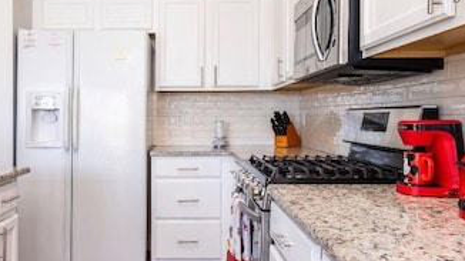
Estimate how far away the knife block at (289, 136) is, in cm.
396.7
